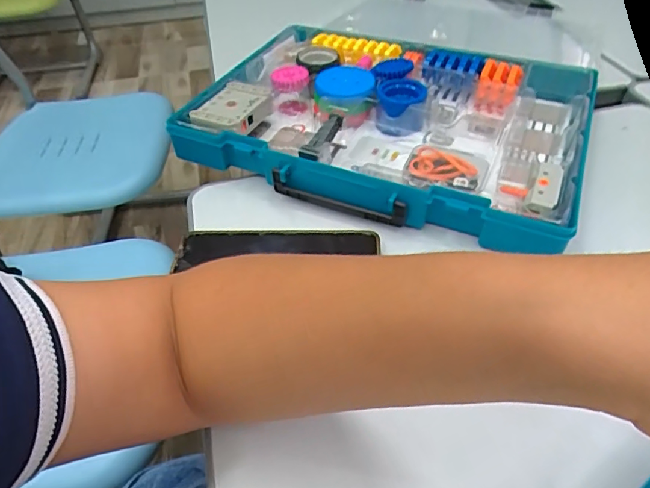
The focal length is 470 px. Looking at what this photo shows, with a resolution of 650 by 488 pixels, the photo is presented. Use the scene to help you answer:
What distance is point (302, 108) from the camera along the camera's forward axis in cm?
50.1

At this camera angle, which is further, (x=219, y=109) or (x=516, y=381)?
(x=219, y=109)

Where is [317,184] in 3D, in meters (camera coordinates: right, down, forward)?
(-0.006, -0.050, 0.398)

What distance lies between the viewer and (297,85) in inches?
18.31

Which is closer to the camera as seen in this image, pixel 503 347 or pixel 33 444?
pixel 503 347

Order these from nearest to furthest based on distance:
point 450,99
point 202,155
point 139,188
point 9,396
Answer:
point 9,396
point 202,155
point 450,99
point 139,188

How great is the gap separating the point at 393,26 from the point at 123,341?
0.60 m

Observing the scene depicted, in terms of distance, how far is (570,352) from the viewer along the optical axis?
0.376 feet

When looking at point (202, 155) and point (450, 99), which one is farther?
point (450, 99)

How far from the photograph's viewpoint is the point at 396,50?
50.6cm

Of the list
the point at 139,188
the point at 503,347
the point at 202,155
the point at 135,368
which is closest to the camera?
the point at 503,347

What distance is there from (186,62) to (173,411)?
1718 mm

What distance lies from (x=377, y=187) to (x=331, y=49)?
211 mm

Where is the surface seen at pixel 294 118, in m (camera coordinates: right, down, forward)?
(-0.031, -0.127, 0.477)

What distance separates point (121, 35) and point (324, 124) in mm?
1756

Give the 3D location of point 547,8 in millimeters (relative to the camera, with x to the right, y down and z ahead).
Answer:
(297, -314, 628)

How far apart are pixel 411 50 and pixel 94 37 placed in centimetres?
181.9

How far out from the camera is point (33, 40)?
69.04 inches

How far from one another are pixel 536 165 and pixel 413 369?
269 millimetres

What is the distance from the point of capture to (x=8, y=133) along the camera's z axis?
3.385 feet

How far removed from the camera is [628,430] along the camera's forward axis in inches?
10.85

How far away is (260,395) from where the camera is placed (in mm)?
226

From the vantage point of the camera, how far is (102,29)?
1.82m
